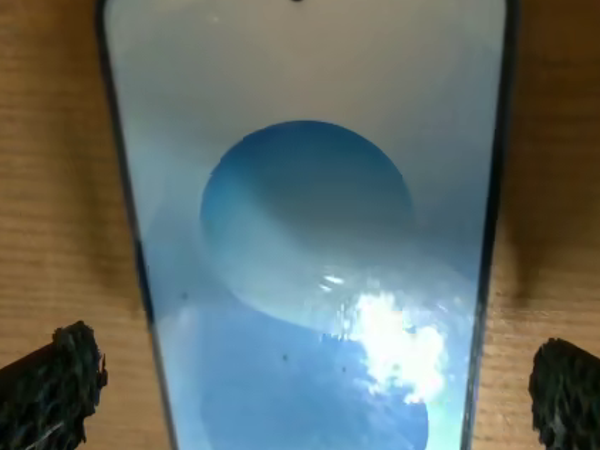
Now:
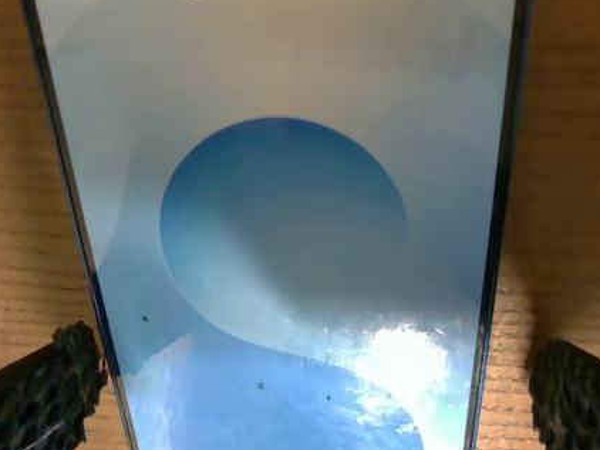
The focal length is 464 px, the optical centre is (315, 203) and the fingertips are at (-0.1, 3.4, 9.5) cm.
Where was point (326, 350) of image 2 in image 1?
[343, 325]
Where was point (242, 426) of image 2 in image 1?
[264, 394]
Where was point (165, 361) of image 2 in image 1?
[199, 333]
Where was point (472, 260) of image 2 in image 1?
[468, 252]
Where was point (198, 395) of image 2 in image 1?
[226, 365]
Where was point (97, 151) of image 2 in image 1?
[150, 149]
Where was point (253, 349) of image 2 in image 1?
[278, 324]
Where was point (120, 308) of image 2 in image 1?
[162, 287]
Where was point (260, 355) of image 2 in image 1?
[283, 329]
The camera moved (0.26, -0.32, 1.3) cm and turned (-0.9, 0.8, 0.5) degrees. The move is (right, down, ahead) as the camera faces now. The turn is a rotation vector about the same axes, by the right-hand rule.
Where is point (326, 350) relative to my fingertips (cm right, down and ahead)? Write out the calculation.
In image 1: (343, 325)
Lens distortion: small
Without the rotation = (343, 325) rotated by (0.9, -0.8, -0.5) degrees = (337, 317)
Disparity in y = 317 - 350 = -33 px
Pixels from centre = 317 - 203 = 114 px
Depth = (focal length * move down - pixels from centre * move ahead) / disparity = (464 * (-0.32) - 114 * 1.3) / (-33) = (-148.48 - 148.2) / (-33) = -296.68 / (-33) = 9.0 cm
Right of the camera = (x - centre x) * depth / focal length = (326 - 315) * 9.0 / 464 = 0.2 cm
Down from the camera = (y - centre y) * depth / focal length = (350 - 203) * 9.0 / 464 = 2.9 cm
From the fingertips = (right, down, depth) - fingertips = (0.2, 2.9, 9.0) - (-0.1, 3.4, 9.5) = (0.3, -0.5, -0.5) cm
Is that point where the fingertips would close? yes
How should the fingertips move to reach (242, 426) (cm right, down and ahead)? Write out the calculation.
In image 1: (264, 394)
Lens distortion: small
Without the rotation = (264, 394) rotated by (0.9, -0.8, -0.5) degrees = (259, 386)
Disparity in y = 386 - 426 = -40 px
Pixels from centre = 386 - 203 = 183 px
Depth = (focal length * move down - pixels from centre * move ahead) / disparity = (464 * (-0.32) - 183 * 1.3) / (-40) = (-148.48 - 237.9) / (-40) = -386.38 / (-40) = 9.7 cm
Right of the camera = (x - centre x) * depth / focal length = (242 - 315) * 9.7 / 464 = -1.5 cm
Down from the camera = (y - centre y) * depth / focal length = (426 - 203) * 9.7 / 464 = 4.7 cm
From the fingertips = (right, down, depth) - fingertips = (-1.5, 4.7, 9.7) - (-0.1, 3.4, 9.5) = (-1.4, 1.3, 0.2) cm
Is that point where the fingertips would close? maybe
